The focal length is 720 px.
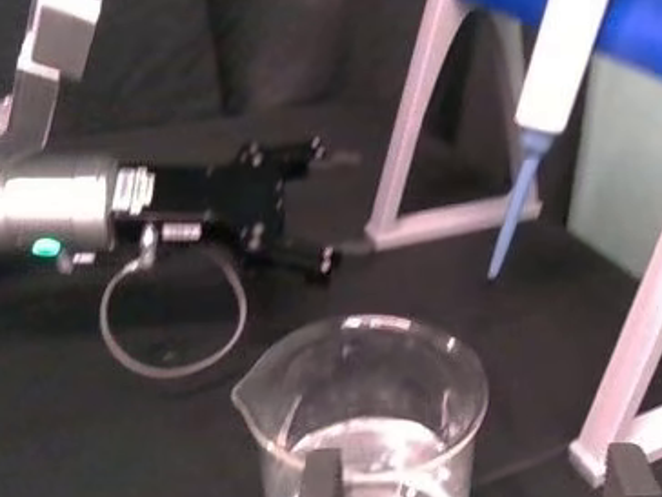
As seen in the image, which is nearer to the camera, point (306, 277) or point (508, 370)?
point (306, 277)

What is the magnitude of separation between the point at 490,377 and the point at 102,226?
25.7 centimetres

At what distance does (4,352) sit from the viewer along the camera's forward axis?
0.50m

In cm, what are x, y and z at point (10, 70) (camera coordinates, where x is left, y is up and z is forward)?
(32.7, 18.3, 77.9)

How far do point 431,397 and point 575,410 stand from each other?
164 mm

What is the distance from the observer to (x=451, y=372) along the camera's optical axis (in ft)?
0.99

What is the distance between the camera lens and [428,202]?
2.225ft

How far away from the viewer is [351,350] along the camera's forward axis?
32.1 centimetres

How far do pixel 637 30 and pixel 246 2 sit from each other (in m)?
0.56

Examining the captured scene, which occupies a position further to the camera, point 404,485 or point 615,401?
point 615,401

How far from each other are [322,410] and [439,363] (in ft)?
0.20

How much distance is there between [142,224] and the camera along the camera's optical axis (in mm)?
424

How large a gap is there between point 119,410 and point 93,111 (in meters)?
0.47

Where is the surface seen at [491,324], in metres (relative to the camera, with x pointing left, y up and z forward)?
(-0.118, -0.056, 0.515)

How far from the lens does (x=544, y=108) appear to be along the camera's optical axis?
38.4cm

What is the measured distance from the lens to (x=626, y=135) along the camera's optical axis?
92.7cm

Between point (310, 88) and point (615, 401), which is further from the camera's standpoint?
point (310, 88)

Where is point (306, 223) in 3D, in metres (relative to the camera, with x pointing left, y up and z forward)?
(0.020, 0.023, 0.646)

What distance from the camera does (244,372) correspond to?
1.550 feet

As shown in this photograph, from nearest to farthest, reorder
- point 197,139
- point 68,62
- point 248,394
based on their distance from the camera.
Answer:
point 248,394 < point 68,62 < point 197,139

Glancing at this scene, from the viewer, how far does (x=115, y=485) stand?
398mm

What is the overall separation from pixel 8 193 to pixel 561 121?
30.3 centimetres

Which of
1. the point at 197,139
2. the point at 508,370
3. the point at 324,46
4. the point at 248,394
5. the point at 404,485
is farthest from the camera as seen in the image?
the point at 324,46
